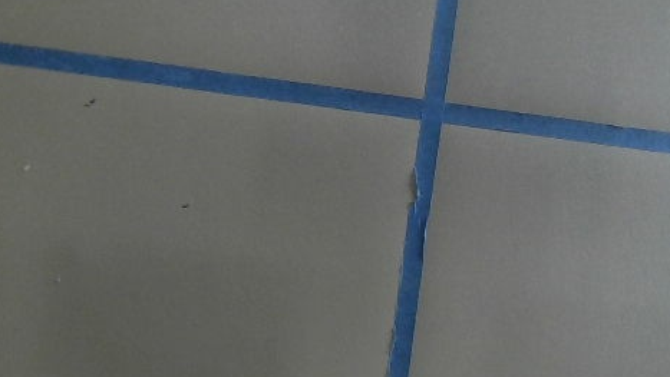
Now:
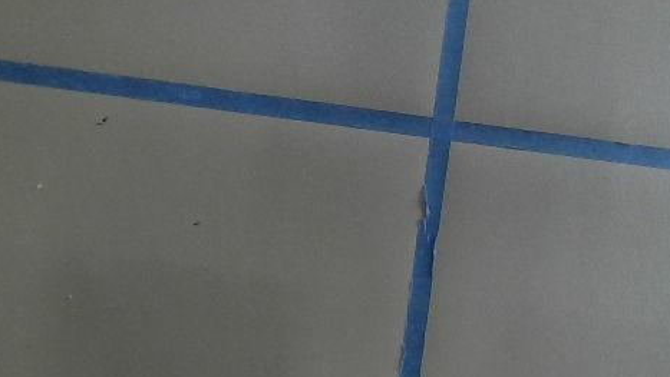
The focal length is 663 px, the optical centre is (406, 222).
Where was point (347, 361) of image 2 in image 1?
[337, 345]
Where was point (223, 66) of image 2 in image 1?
[212, 47]
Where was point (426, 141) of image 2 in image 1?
[417, 123]
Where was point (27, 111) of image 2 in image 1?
[15, 92]
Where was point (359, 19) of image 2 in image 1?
[349, 0]
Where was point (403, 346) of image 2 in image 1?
[394, 329]
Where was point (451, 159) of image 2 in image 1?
[442, 142]
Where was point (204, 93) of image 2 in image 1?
[193, 75]
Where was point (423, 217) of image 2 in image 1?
[414, 200]
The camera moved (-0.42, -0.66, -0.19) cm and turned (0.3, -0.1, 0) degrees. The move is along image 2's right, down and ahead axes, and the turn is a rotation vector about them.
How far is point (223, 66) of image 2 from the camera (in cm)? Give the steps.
In image 1: (212, 47)
Lens distortion: small
Without the rotation = (212, 47) rotated by (-0.3, 0.1, 0) degrees = (214, 51)
Parallax in y = 51 - 66 = -15 px
Pixels from centre = 51 - 222 = -171 px
Depth = (focal length * move down - pixels from centre * move ahead) / parallax = (663 * (-0.66) - (-171) * (-0.19)) / (-15) = (-437.58 - 32.49) / (-15) = -470.07 / (-15) = 31.3 cm
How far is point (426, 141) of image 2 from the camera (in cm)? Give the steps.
In image 1: (417, 123)
Lens distortion: small
Without the rotation = (417, 123) rotated by (-0.3, 0.1, 0) degrees = (418, 127)
Parallax in y = 127 - 141 = -14 px
Pixels from centre = 127 - 222 = -95 px
Depth = (focal length * move down - pixels from centre * move ahead) / parallax = (663 * (-0.66) - (-95) * (-0.19)) / (-14) = (-437.58 - 18.05) / (-14) = -455.63 / (-14) = 32.5 cm
